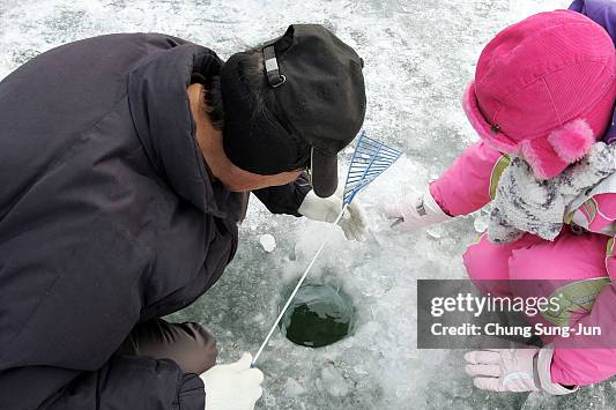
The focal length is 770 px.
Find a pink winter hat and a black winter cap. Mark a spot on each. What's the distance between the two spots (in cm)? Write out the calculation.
Pink winter hat: pixel (546, 89), depth ≈ 100.8 cm
Black winter cap: pixel (297, 107), depth ≈ 102.6 cm
Offset across the image ≈ 32.9 cm
Depth offset = 102.6 - 100.8 = 1.8 cm
Distance = √(offset across the image² + depth offset²) = √(32.9² + 1.8²) = 32.9 cm
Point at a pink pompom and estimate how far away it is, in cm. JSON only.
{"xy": [572, 140], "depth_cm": 104.6}
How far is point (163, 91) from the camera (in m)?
1.02
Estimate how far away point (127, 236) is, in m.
1.01
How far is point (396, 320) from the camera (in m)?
1.51
